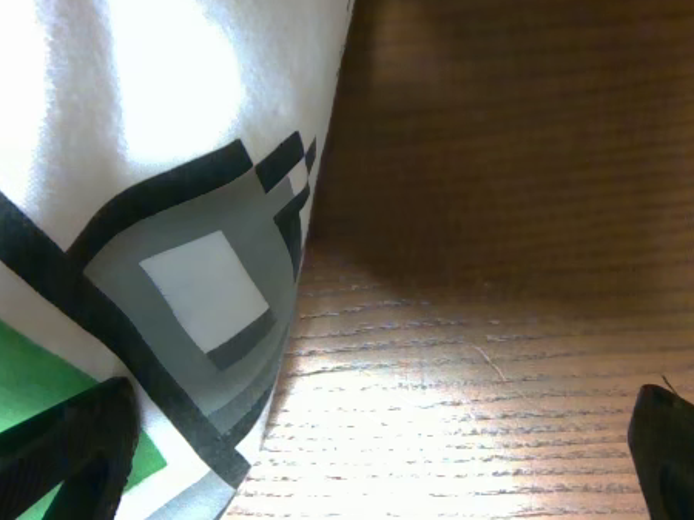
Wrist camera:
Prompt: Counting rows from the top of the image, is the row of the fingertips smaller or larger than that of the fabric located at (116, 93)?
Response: larger

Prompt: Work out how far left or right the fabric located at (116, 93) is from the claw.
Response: 40 mm to the left

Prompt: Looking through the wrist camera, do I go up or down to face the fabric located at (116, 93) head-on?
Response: up

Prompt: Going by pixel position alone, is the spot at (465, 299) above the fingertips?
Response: yes

